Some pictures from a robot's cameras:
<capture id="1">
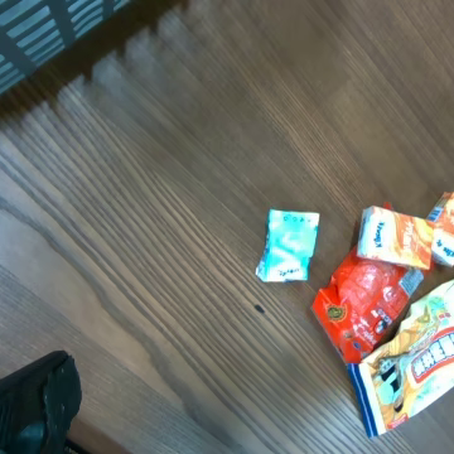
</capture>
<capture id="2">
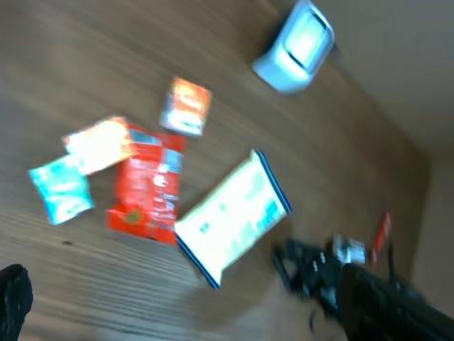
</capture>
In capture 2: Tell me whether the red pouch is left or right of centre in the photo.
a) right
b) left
b) left
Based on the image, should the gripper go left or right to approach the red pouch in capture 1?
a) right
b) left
a) right
